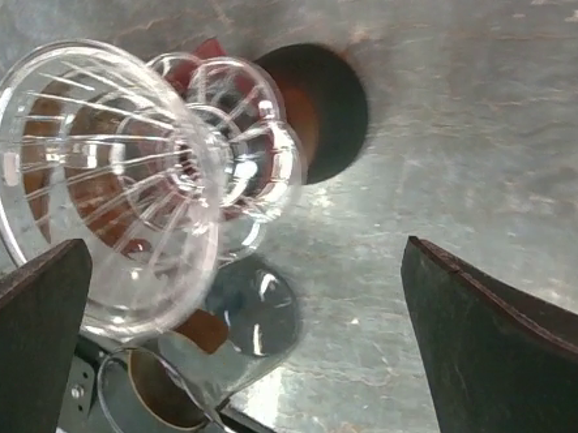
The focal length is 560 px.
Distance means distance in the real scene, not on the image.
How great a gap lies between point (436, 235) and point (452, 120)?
0.239 feet

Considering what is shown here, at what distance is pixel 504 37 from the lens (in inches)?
12.36

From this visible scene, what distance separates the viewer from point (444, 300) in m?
0.122

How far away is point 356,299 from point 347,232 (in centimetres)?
4.8

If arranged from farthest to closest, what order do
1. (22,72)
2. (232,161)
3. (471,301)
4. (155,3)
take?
1. (155,3)
2. (232,161)
3. (22,72)
4. (471,301)

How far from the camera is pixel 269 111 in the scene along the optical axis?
24.1cm

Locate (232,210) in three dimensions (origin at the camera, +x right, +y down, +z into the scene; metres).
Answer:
(-0.026, -0.003, 0.254)

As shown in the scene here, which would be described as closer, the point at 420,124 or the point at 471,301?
the point at 471,301

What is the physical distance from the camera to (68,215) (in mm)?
221

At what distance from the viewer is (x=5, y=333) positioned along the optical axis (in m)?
0.097

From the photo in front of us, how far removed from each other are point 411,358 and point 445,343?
283 mm

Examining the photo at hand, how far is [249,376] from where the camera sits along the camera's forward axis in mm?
444

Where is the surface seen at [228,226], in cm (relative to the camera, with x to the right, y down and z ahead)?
(-2.8, 0.4, 26.0)

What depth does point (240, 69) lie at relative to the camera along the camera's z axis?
0.239 m

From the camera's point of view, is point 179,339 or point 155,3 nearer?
point 179,339

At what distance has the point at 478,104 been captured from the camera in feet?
1.081

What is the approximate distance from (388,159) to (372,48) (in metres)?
0.070
